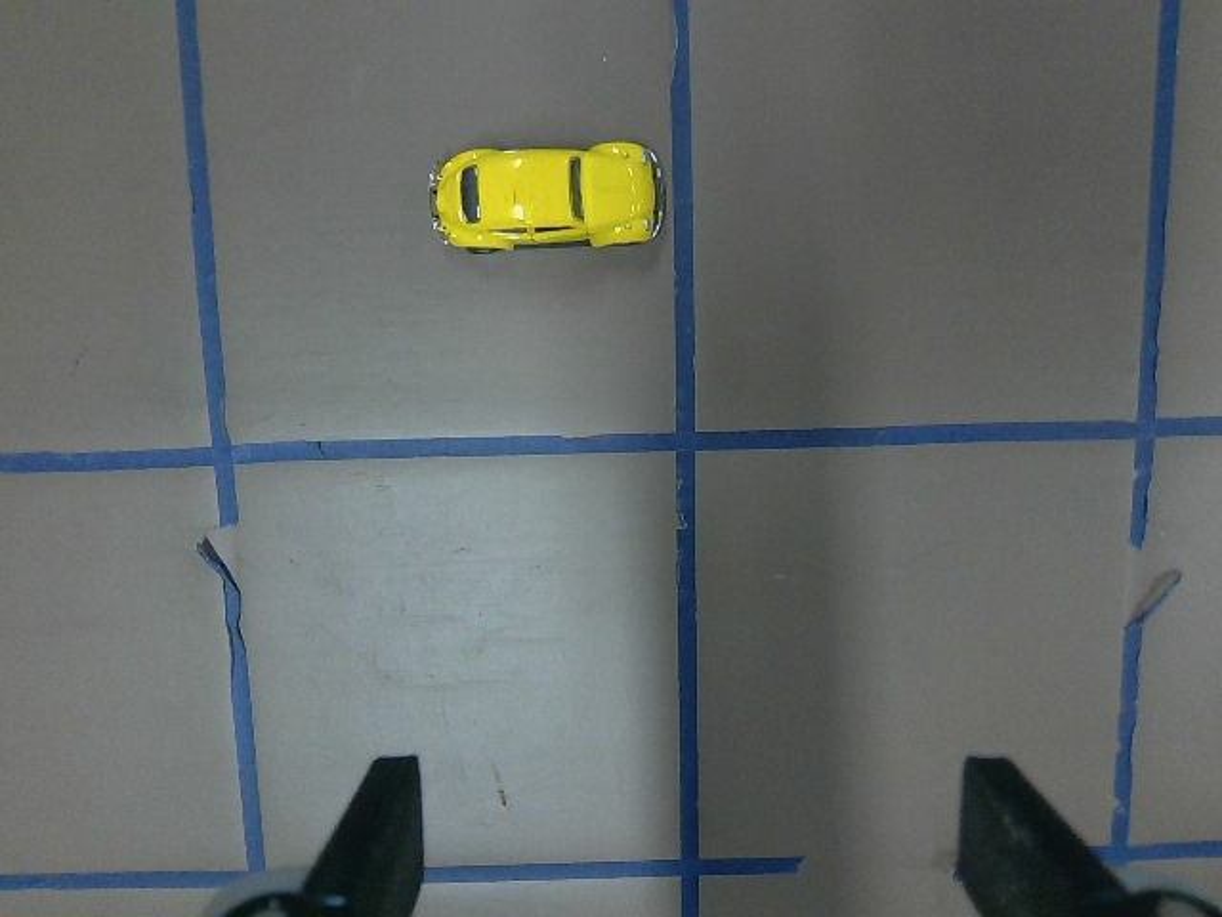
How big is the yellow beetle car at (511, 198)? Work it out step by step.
Actual size ≈ 11.3 cm
Edge pixels: (430, 203), (662, 191)
Size in pixels = √((662 − 430)² + (203 − 191)²) = 232 px
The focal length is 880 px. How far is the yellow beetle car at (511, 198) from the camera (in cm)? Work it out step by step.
Distance from the camera = focal length × actual size / size in pixels = 880 × 11.3 / 232 = 42.9 cm
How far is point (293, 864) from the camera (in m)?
0.494
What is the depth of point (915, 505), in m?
0.469
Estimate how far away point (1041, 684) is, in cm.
48.4
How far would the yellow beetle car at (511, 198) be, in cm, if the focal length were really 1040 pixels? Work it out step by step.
Distance from the camera = focal length × actual size / size in pixels = 1040 × 11.3 / 232 = 50.7 cm
